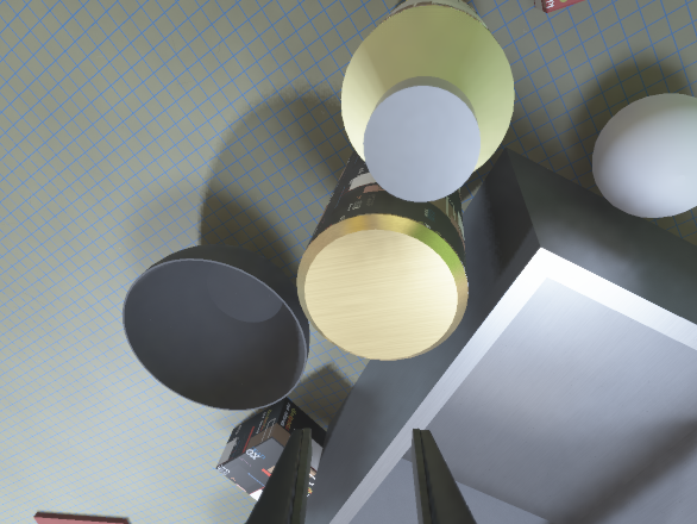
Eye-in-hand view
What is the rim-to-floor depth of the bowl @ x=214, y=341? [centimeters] 5.7
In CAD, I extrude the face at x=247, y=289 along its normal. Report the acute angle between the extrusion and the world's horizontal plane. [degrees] 90
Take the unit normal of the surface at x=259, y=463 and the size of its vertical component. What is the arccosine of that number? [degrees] 0
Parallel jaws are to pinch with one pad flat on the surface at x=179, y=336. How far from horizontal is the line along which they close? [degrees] 27
